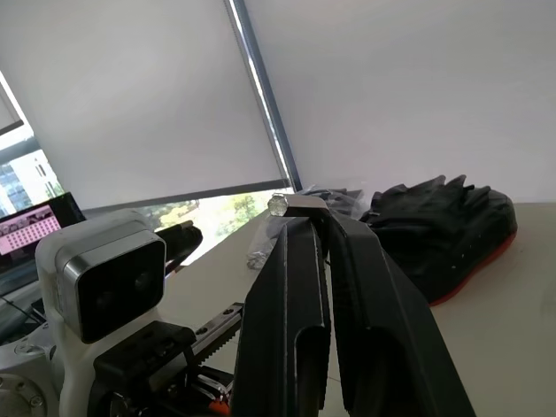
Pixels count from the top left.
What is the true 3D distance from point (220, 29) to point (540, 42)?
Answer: Approximately 675 millimeters.
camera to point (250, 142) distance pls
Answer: Approximately 988 millimeters.
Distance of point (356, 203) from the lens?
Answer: Approximately 718 millimeters.
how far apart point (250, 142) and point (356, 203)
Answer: Approximately 399 millimeters.
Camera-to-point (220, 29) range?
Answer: Approximately 880 millimeters.
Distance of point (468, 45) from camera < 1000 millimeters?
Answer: Yes.
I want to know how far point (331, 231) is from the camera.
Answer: Approximately 88 millimeters.
